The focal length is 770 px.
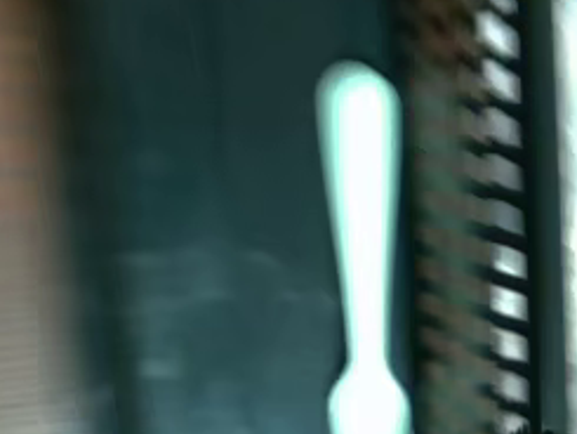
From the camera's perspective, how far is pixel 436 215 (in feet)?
0.849

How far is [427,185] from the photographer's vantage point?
0.262 m

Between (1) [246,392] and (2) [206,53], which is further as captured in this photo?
(1) [246,392]

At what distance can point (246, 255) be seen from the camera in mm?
270

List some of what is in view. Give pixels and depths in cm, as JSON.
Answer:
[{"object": "black basket", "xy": [236, 83], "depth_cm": 26.1}]

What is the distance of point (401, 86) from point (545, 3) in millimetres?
78

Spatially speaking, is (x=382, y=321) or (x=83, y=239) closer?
(x=83, y=239)

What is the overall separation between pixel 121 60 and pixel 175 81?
1.9 centimetres

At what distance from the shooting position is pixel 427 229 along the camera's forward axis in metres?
0.265

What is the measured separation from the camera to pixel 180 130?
25.8 cm

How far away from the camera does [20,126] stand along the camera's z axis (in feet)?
0.813

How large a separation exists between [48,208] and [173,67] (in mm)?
64

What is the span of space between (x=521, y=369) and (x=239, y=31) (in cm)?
13.7

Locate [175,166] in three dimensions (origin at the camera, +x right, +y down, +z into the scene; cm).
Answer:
(-3.9, -1.7, 25.9)

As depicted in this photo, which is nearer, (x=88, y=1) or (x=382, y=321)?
(x=88, y=1)

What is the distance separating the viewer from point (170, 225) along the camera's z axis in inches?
10.29

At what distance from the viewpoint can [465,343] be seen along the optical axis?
9.82 inches

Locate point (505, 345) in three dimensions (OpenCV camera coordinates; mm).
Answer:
(61, 36, 227)
